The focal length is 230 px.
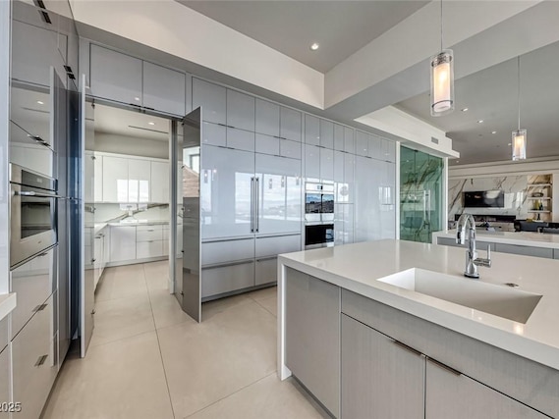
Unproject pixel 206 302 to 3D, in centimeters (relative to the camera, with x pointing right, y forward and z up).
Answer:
(-97, 312, -124)

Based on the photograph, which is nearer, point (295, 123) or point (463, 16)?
point (463, 16)

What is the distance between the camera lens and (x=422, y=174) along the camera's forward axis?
6.57 m

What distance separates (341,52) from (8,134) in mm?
3429

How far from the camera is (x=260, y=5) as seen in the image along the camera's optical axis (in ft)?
7.94

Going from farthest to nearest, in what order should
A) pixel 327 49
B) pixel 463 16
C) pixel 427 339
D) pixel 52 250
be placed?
pixel 327 49
pixel 463 16
pixel 52 250
pixel 427 339

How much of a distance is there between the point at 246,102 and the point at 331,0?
151 cm

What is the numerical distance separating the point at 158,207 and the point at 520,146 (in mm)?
6834

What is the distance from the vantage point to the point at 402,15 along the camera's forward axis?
2.50 meters

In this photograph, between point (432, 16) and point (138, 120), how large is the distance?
4.54m

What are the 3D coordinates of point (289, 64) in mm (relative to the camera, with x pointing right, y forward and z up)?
(138, 3327, 2059)

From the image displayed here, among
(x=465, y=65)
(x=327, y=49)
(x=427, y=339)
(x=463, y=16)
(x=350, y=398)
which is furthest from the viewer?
(x=327, y=49)

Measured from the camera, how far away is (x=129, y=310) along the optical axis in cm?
283

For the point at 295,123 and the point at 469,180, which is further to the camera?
the point at 469,180

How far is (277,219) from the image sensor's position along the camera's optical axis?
144 inches

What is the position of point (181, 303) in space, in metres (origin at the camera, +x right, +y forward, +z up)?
(-1.26, 3.01, -1.21)

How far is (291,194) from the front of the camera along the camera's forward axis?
381 cm

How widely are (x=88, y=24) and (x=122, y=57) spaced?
15.5 inches

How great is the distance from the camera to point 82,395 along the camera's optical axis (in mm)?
1565

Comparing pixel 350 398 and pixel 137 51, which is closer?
pixel 350 398

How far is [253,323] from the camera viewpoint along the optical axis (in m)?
2.55

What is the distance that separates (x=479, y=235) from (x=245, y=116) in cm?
354

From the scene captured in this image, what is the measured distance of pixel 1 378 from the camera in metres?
0.89
